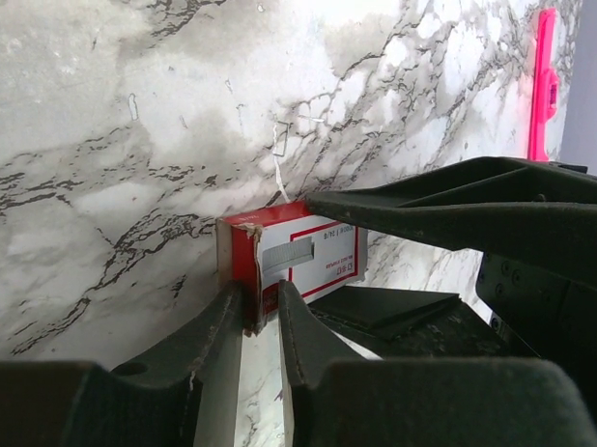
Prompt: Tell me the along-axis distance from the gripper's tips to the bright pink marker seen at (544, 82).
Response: The bright pink marker seen at (544, 82) is 29.4 centimeters ahead.

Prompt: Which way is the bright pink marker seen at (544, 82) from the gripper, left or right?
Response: Right.

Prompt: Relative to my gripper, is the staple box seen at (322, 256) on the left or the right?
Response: Right!

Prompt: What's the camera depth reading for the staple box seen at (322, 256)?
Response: The staple box seen at (322, 256) sits about 16.5 centimeters away.

